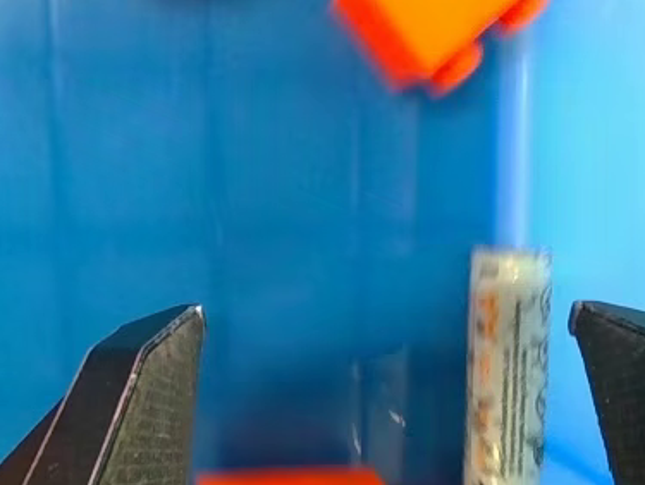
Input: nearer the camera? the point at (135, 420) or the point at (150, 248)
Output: point at (135, 420)
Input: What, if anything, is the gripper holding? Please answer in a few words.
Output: Nothing.
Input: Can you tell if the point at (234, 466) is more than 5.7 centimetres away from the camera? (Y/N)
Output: Y
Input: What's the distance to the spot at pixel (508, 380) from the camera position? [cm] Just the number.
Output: 12.2
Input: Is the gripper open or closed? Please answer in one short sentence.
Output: The gripper is open.
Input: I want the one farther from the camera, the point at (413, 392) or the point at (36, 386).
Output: point at (413, 392)
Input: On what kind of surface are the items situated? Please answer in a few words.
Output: A smooth, blue surface.
